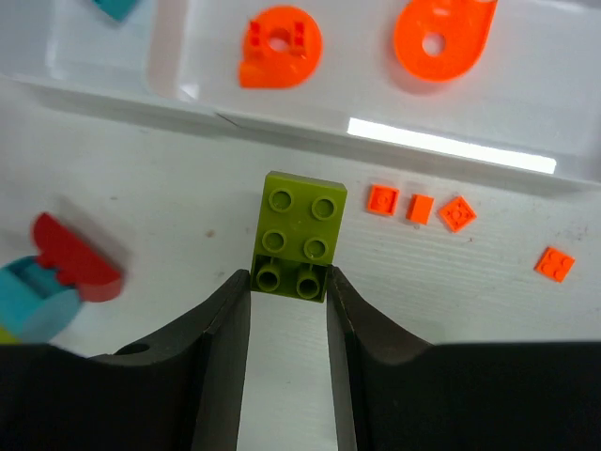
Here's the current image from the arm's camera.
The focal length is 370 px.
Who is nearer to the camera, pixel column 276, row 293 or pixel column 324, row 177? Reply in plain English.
Pixel column 276, row 293 is nearer the lens.

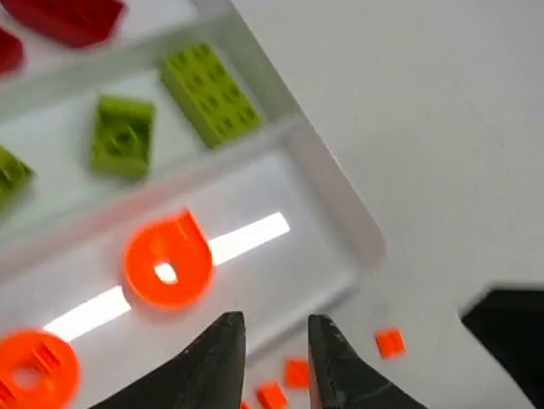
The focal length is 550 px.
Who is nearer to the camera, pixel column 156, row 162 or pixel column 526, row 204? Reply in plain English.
Pixel column 156, row 162 is nearer the lens.

